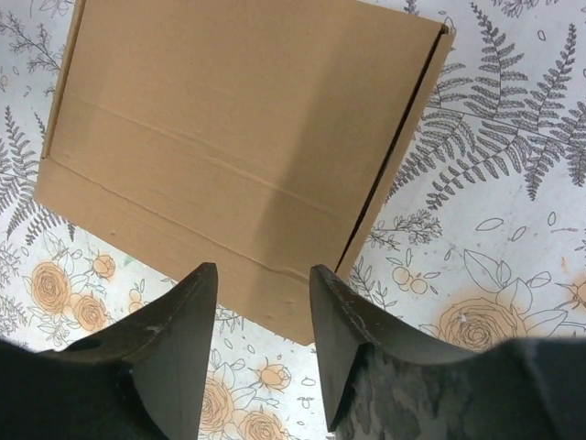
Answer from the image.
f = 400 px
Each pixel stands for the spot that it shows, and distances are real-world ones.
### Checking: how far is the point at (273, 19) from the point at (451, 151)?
10.9 cm.

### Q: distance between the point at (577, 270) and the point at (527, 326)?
3.5 cm.

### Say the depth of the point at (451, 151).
20.3 cm.

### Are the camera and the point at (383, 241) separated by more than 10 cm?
Yes.

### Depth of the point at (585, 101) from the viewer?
18.7 cm.

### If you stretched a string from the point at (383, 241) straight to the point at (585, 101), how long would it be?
11.0 cm.

